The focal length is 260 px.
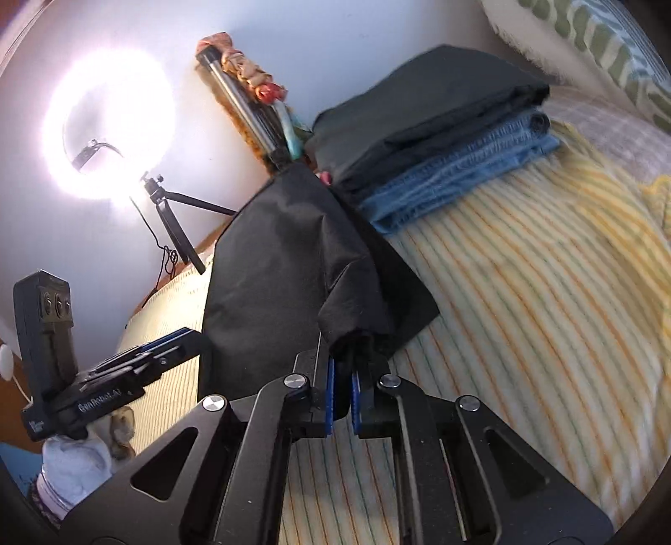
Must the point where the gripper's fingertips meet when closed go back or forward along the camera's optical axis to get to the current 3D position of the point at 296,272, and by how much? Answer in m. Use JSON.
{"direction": "forward", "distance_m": 0.039}

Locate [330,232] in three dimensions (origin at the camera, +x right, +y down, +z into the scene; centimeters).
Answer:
(-0.3, -1.9, 14.2)

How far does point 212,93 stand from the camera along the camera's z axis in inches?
13.63

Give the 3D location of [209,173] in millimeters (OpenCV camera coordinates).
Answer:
(-245, -182, 440)

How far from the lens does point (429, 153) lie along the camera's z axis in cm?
18.0

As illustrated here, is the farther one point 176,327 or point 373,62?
point 373,62

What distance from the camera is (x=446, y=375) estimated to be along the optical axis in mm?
121

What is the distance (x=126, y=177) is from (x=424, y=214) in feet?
1.549

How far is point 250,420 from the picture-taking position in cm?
6.0

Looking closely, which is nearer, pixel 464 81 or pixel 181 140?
pixel 464 81

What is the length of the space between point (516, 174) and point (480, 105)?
73mm

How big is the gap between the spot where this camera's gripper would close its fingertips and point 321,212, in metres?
0.080

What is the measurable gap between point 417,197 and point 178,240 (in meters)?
0.377

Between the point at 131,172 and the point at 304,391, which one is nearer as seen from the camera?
the point at 304,391

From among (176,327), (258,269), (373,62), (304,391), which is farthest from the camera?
(373,62)

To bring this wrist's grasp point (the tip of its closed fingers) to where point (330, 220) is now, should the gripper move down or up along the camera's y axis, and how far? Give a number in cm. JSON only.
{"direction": "up", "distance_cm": 6.4}

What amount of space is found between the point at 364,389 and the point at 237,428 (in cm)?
4.3

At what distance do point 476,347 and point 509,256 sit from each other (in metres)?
0.067

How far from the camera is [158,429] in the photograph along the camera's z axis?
0.187 meters

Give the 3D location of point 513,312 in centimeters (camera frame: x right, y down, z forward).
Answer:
(10.0, 2.5, 12.1)

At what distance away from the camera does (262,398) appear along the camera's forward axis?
70 mm

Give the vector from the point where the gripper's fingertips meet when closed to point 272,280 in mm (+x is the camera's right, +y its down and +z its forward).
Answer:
(-46, -27, 53)

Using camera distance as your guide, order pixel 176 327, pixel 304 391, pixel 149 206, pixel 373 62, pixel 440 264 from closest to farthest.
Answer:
pixel 304 391 → pixel 440 264 → pixel 176 327 → pixel 373 62 → pixel 149 206

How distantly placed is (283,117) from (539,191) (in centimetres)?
36.2

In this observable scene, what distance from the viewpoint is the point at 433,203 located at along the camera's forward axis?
0.196 meters

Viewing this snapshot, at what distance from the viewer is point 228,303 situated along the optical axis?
0.655 ft

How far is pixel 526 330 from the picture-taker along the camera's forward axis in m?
0.109
